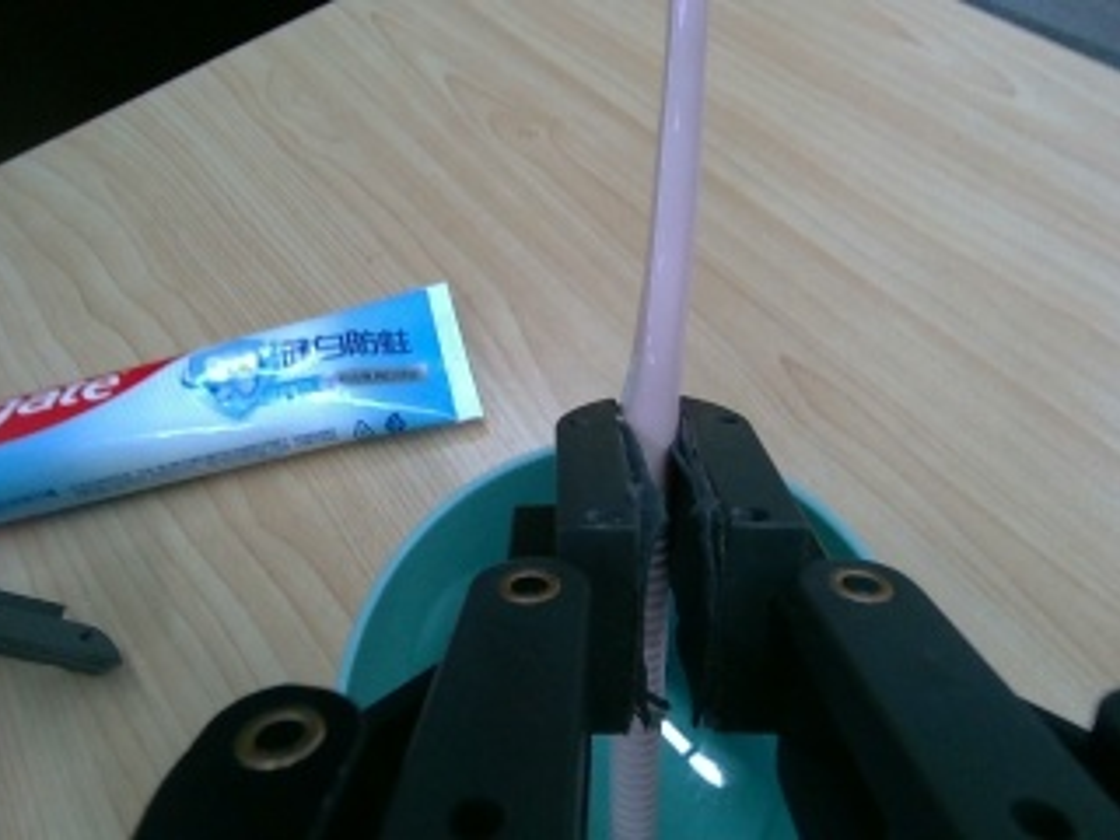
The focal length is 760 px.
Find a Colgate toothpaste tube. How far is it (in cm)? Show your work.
Location: (355, 376)
Opposite edges: (138, 369), (167, 481)
Apparent size = sqrt((167 - 138)^2 + (481 - 369)^2) = 116 px
Physical size ≈ 3.7 cm
Distance = focal length * physical size / apparent size = 760 * 3.7 / 116 = 24.2 cm
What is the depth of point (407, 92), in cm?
35.5
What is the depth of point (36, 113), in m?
0.49
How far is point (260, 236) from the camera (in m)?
0.31
